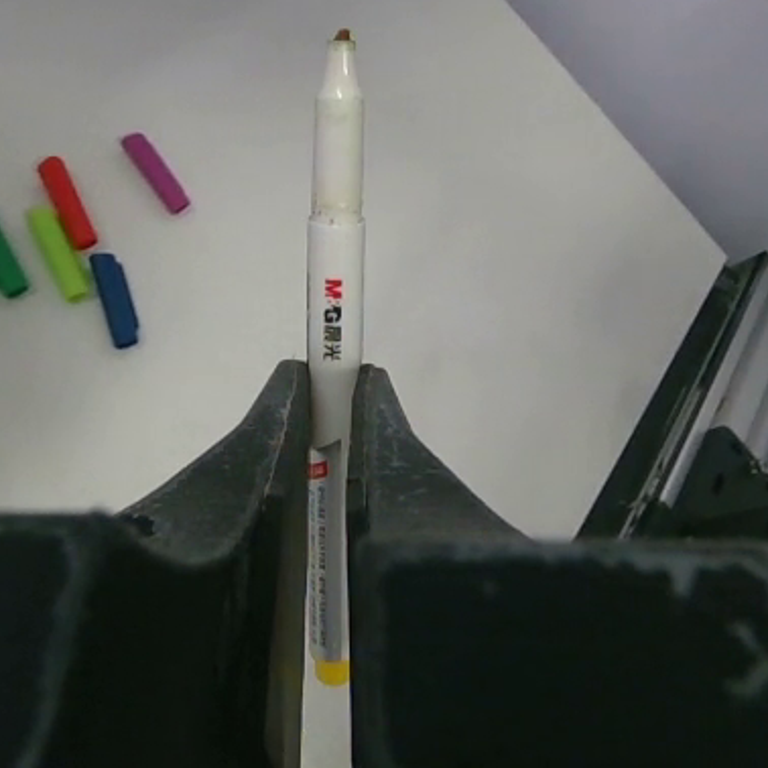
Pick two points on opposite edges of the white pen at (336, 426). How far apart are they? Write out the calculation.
Physical size ≈ 11.7 cm
Endpoints: (336, 35), (336, 683)
Apparent size = 683 - 35 = 648 px
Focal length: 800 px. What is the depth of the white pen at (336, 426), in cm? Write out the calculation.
Distance from the camera = focal length × physical size / apparent size = 800 × 11.7 / 648 = 14.4 cm
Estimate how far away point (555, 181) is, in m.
0.541
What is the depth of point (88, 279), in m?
0.342
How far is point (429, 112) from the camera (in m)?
0.502
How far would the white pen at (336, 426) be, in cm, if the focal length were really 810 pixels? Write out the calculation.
Distance from the camera = focal length × physical size / apparent size = 810 × 11.7 / 648 = 14.6 cm
